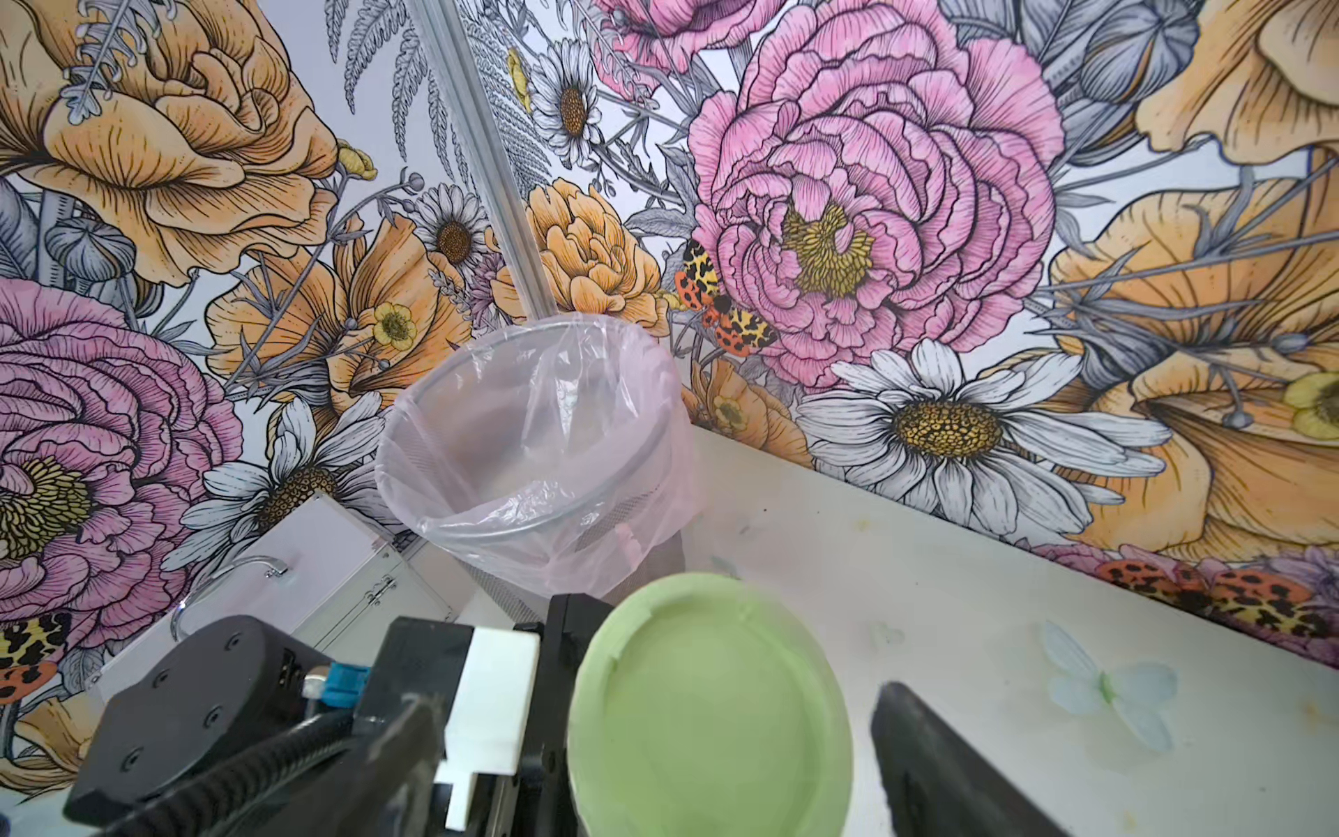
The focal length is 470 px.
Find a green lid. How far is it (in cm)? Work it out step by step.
Location: (708, 730)
Endpoints: (571, 705), (844, 705)
Size in the image = 844 - 571 = 273 px
Real size ≈ 7.6 cm
Depth = focal length * real size / size in the image = 470 * 7.6 / 273 = 13.1 cm
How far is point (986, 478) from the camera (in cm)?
52.6
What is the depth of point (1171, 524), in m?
0.442
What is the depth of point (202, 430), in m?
0.502
